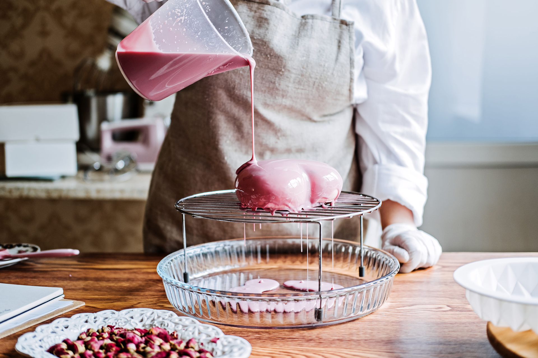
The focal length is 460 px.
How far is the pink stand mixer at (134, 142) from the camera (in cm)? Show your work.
Opposite edges: (100, 136), (164, 136)
True size ~ 28.5 cm
Size in pixels = 164 - 100 = 64 px
Depth = focal length * true size / size in pixels = 460 * 28.5 / 64 = 204.8 cm
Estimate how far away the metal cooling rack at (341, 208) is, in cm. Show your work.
Opposite edges: (175, 205), (377, 208)
True size ~ 31.3 cm
Size in pixels = sqrt((377 - 175)**2 + (208 - 205)**2) = 202 px
Depth = focal length * true size / size in pixels = 460 * 31.3 / 202 = 71.3 cm
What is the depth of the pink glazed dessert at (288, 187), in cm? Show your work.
Opposite edges: (234, 187), (342, 182)
True size ~ 16.9 cm
Size in pixels = sqrt((342 - 234)**2 + (187 - 182)**2) = 108 px
Depth = focal length * true size / size in pixels = 460 * 16.9 / 108 = 72.0 cm
